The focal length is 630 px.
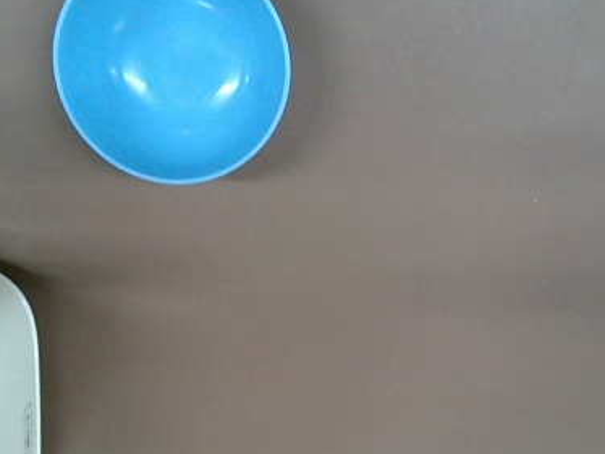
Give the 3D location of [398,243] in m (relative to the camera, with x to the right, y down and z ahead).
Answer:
(0.070, 0.012, 0.458)

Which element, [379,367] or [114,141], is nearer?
[114,141]

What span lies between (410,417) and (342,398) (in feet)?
0.194

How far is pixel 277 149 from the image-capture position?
0.434 metres

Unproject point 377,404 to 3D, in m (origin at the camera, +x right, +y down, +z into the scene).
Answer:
(0.060, 0.142, 0.496)

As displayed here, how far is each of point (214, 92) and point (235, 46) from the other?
33mm

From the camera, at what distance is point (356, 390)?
1.611ft

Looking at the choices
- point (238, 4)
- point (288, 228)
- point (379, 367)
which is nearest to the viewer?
point (238, 4)

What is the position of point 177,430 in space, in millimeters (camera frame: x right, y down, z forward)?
(-100, 163, 493)

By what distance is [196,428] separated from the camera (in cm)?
49.4

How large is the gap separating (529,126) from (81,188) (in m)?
0.314

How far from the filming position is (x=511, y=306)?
1.567 feet

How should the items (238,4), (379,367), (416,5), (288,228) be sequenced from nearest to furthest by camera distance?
(238,4), (416,5), (288,228), (379,367)

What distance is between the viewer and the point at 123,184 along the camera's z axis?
435mm

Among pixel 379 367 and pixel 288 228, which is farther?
pixel 379 367

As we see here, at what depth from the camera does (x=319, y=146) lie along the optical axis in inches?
17.12

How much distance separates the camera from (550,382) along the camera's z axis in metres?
0.499

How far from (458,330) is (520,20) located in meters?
0.227

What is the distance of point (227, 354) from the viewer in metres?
0.476

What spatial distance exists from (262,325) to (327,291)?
55mm

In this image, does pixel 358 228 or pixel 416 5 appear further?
pixel 358 228

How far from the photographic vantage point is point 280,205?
0.445 meters

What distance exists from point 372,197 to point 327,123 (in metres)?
0.062
